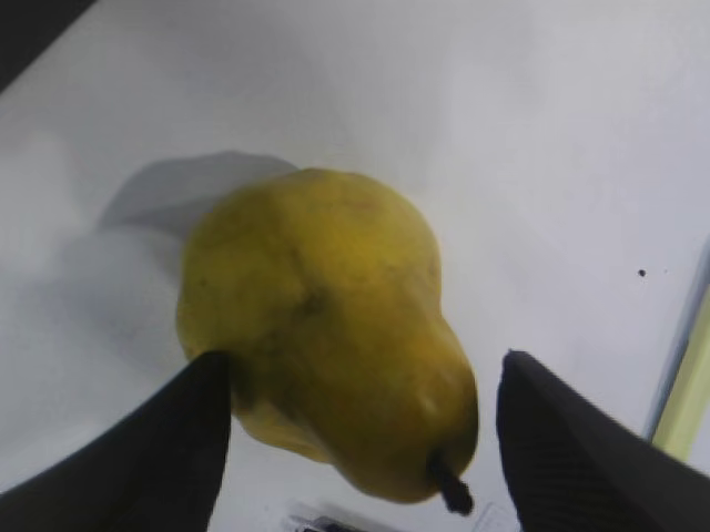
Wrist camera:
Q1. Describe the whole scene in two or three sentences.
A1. A yellow pear with a short dark stem lies on a pale surface, with two dark gripper fingers reaching in from the bottom of the view. A pale yellow-green strip shows at the right edge, and a dark area fills the top-left corner. Part of a dark and silvery object peeks in at the bottom edge.

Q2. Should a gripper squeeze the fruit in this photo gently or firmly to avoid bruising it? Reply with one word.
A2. Gently

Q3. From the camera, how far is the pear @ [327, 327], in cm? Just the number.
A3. 10.2

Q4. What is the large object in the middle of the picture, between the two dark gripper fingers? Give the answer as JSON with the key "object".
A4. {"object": "pear"}

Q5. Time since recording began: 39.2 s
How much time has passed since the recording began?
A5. 39.2 seconds

